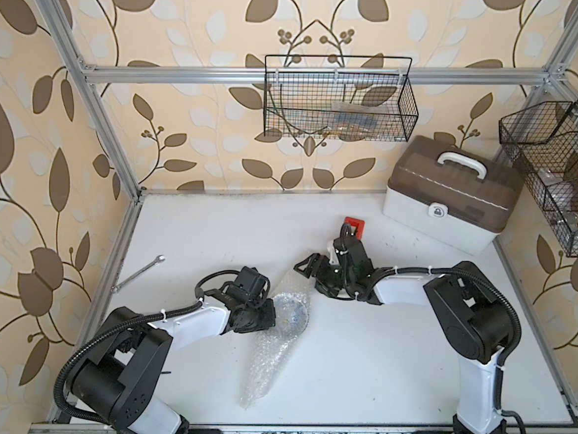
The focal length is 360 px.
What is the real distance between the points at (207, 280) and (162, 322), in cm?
35.5
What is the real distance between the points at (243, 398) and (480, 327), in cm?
50.4
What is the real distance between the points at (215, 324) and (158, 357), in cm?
13.9
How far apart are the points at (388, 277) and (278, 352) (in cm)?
30.6
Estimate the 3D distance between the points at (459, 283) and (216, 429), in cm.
58.0
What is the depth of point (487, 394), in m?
0.590
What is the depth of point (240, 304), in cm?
68.2
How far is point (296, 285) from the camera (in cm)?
93.2
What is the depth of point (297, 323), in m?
0.904
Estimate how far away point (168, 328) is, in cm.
49.9
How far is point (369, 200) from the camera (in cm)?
120.7
